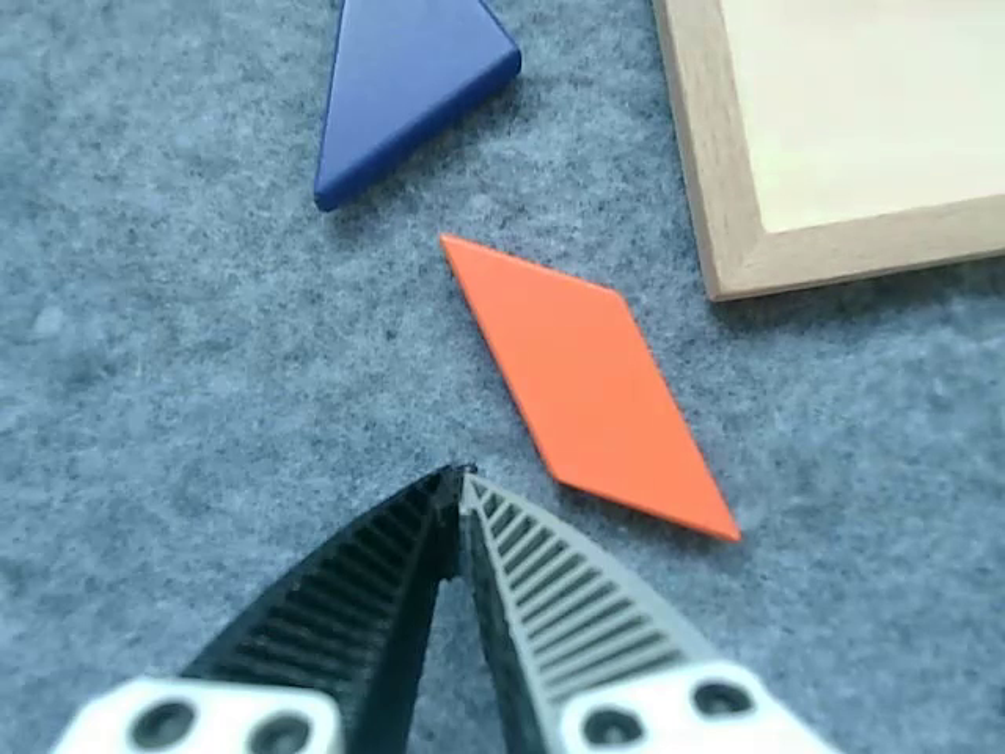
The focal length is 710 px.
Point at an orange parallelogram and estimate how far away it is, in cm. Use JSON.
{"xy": [589, 385], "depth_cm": 12.3}
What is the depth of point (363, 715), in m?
0.075
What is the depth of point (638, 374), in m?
0.122
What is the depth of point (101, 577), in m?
0.135
